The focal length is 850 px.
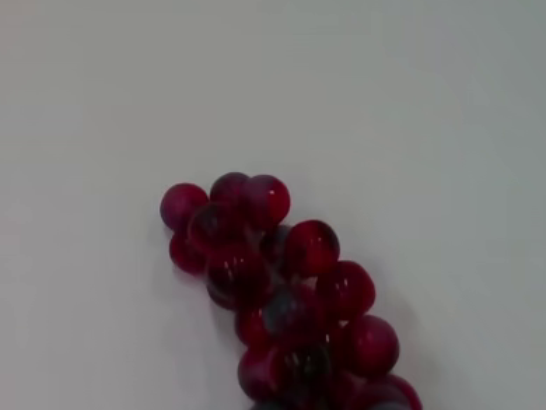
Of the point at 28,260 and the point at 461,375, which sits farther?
the point at 28,260

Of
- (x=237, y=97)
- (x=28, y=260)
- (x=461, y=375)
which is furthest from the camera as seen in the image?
(x=237, y=97)

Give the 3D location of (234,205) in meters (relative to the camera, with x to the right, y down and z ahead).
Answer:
(-0.012, 0.000, 0.272)

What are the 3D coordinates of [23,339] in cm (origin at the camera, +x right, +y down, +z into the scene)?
(-8.1, 4.4, 27.9)

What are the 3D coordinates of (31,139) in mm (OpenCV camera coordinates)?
(-96, -26, 336)

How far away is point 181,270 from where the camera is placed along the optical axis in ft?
0.952

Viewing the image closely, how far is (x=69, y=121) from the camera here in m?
0.341

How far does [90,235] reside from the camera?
11.94 inches

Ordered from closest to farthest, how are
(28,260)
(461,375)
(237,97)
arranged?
(461,375)
(28,260)
(237,97)

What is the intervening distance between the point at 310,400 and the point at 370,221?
0.088 meters

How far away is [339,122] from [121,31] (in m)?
0.112

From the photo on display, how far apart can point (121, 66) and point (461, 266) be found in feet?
0.549

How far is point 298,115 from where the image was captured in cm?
33.2

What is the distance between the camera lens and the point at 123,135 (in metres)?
0.334

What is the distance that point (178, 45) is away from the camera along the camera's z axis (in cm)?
36.4

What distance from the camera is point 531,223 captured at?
292 mm

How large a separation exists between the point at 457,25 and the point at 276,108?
0.284 ft

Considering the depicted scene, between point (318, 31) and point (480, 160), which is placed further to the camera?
point (318, 31)

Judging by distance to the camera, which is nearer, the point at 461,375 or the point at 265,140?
the point at 461,375

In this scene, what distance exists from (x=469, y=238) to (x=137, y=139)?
0.131 meters

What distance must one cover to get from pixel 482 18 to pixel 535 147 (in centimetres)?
7.4

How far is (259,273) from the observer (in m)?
0.253

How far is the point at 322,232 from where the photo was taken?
0.259 metres
